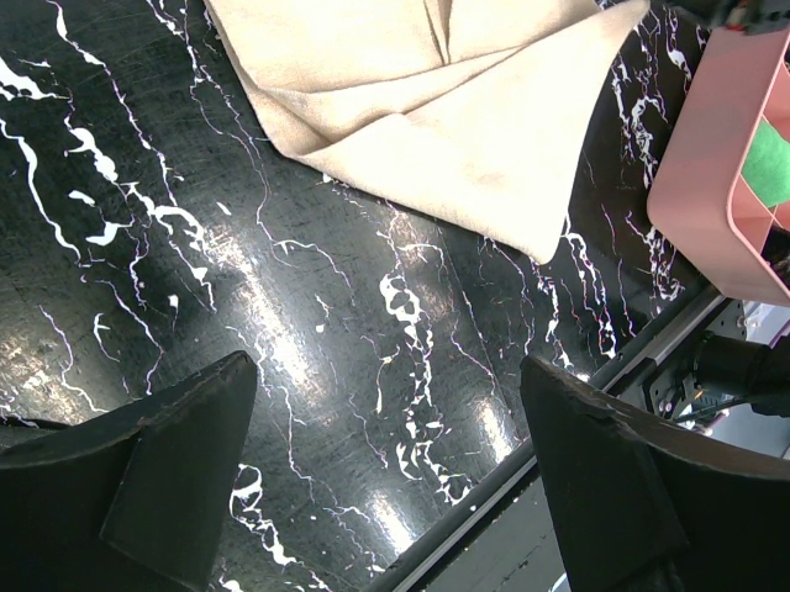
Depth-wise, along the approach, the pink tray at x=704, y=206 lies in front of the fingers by 256 mm.
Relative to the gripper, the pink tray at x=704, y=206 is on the right.
